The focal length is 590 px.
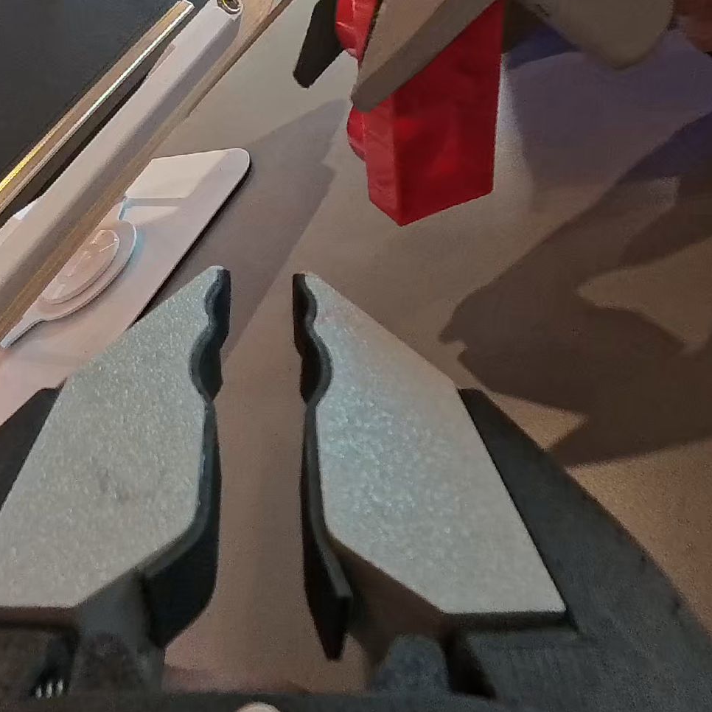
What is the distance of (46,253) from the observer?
0.691 ft

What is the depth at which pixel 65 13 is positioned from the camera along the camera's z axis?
0.242 meters

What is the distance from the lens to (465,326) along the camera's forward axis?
21.5cm

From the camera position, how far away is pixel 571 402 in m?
0.183

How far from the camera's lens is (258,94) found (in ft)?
1.390

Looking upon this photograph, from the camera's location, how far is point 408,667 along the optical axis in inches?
2.41

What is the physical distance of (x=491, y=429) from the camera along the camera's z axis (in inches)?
3.62

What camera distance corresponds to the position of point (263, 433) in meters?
0.223

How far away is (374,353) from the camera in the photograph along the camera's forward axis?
104 mm
